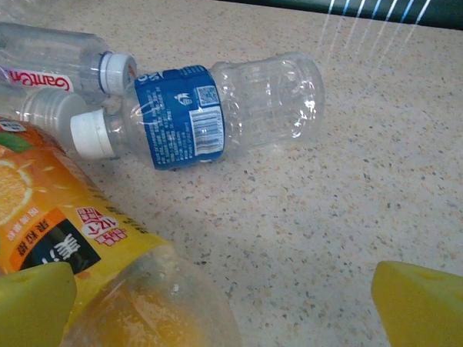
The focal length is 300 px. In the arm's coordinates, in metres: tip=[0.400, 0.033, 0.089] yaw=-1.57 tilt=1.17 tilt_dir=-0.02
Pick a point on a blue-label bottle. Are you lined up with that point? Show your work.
Blue-label bottle: at (209, 116)
Spot straight below the gripper: (215, 331)
Gap right in the image ≈ -0.006 m
Gap up in the image ≈ 0.103 m
Image right, in the arm's axes = (cos(yaw), sin(yaw)) = (cos(-1.57), sin(-1.57)) = (0.001, -1.000)
Image up, in the arm's axes = (-sin(yaw), cos(yaw)) = (1.000, 0.001)
Move = gap right × image right + gap up × image up = -0.006 × (0.001, -1.000) + 0.103 × (1.000, 0.001) = (0.103, 0.006) m
New position = tip + move = (0.400, 0.033) + (0.103, 0.006) = (0.503, 0.039) m
Distance to move = √(0.103² + 0.006²) = 0.103 m
Lined up (within 0.02 m)? 0.103 ≥ 0.02, so no
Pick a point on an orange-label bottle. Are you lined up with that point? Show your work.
Orange-label bottle: at (63, 231)
Spot straight below the gripper: (215, 331)
Gap right in the image ≈ -0.064 m
Gap up in the image ≈ 0.024 m
Image right, in the arm's axes = (cos(yaw), sin(yaw)) = (cos(-1.57), sin(-1.57)) = (0.001, -1.000)
Image up, in the arm's axes = (-sin(yaw), cos(yaw)) = (1.000, 0.001)
Move = gap right × image right + gap up × image up = -0.064 × (0.001, -1.000) + 0.024 × (1.000, 0.001) = (0.024, 0.064) m
New position = tip + move = (0.400, 0.033) + (0.024, 0.064) = (0.424, 0.097) m
Distance to move = √(0.024² + 0.064²) = 0.068 m
Lined up (within 0.02 m)? 0.068 ≥ 0.02, so no
